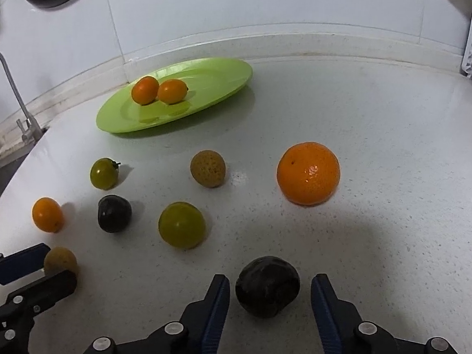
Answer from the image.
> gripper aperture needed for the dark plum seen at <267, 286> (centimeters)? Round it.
3 cm
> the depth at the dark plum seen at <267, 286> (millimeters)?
106 mm
